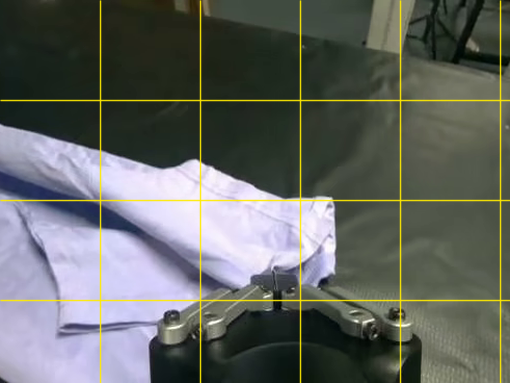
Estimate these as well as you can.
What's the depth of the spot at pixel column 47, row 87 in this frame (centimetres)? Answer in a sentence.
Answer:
Its depth is about 47.0 cm.
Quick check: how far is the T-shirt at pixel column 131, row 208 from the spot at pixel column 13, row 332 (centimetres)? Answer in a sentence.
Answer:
The distance is about 11.3 cm.
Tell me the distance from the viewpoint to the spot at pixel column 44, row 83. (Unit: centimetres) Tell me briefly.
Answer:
Approximately 47.7 cm.
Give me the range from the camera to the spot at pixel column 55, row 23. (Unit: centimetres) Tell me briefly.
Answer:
Close to 61.4 cm.
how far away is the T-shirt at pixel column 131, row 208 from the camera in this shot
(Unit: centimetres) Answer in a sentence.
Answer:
The depth is 26.2 cm.
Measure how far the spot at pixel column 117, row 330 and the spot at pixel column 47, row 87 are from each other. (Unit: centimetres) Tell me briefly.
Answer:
Best guess: 38.7 cm.
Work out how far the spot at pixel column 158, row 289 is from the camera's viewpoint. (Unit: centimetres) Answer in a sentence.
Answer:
Its depth is about 25.3 cm.
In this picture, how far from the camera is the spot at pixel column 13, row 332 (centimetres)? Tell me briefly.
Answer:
Approximately 23.1 cm.
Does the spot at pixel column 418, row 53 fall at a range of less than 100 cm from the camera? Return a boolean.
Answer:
false
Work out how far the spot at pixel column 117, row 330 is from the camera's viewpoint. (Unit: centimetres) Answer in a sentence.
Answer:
It's roughly 23.2 cm from the lens.
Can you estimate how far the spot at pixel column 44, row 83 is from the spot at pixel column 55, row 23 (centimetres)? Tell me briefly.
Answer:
About 21.4 cm.
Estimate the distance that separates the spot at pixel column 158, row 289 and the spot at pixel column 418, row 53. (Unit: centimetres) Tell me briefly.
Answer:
About 231.8 cm.
